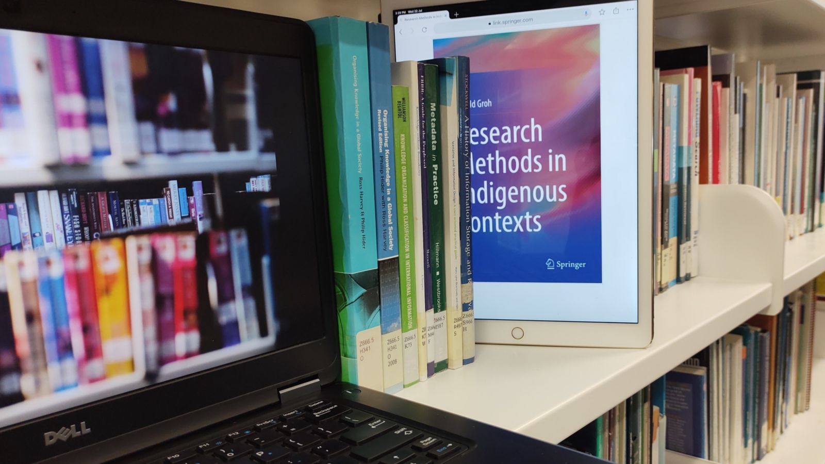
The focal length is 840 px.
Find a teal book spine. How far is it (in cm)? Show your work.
Position in the image: (351, 192)
Edges: (335, 16), (368, 386)
Span in the image = sqrt((368 - 335)^2 + (386 - 16)^2) = 371 px
True span: about 23.4 cm
Depth = focal length * true span / span in the image = 840 * 23.4 / 371 = 53.0 cm
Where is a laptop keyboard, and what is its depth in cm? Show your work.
Position in the image: (324, 439)
Edges: (160, 461), (464, 447)
Span in the image = sqrt((464 - 160)^2 + (461 - 447)^2) = 304 px
True span: about 16.4 cm
Depth = focal length * true span / span in the image = 840 * 16.4 / 304 = 45.3 cm
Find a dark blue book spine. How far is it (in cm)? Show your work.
Position in the image: (426, 211)
Edges: (421, 65), (431, 375)
Span in the image = sqrt((431 - 421)^2 + (375 - 65)^2) = 310 px
True span: about 21.3 cm
Depth = focal length * true span / span in the image = 840 * 21.3 / 310 = 57.7 cm
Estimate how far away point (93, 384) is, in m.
0.439
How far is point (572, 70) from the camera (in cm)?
62.4
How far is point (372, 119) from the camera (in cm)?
53.9
